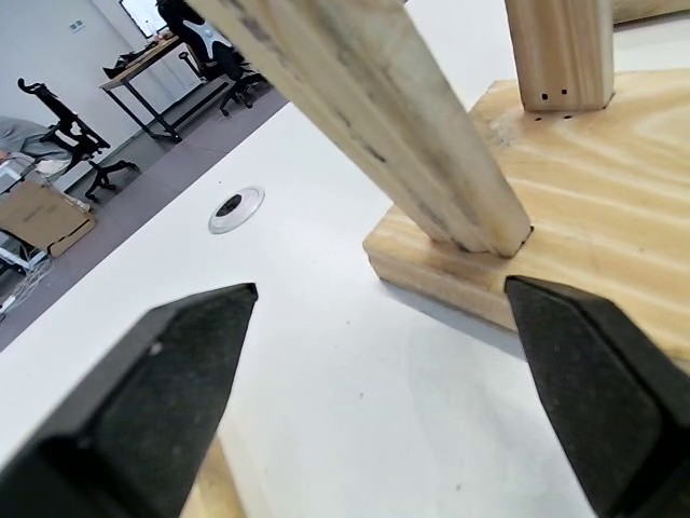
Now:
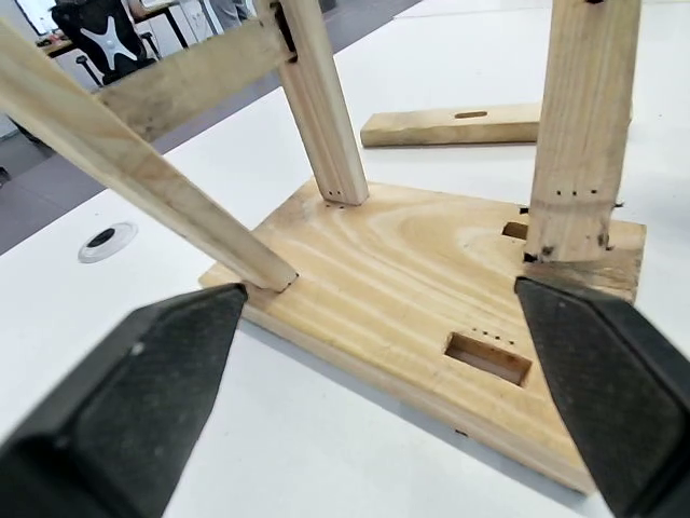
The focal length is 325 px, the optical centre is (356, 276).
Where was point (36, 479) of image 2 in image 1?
on the gripper
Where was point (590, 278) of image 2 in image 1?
out of view
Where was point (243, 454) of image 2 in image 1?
out of view
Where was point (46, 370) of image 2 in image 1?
hidden
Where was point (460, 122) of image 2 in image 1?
out of view
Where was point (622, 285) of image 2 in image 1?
out of view
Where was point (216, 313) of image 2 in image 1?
on the gripper
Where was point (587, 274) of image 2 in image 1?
out of view
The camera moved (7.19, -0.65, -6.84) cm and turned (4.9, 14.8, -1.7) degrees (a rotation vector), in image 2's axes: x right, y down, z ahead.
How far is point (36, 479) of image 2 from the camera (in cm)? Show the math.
Same point in image 1: it moves with the camera, so can't triangulate
Depth by eye ≈ 4.2 cm
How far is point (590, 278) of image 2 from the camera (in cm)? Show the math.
Same point in image 1: out of view, so can't triangulate
Depth by eye ≈ 16.8 cm
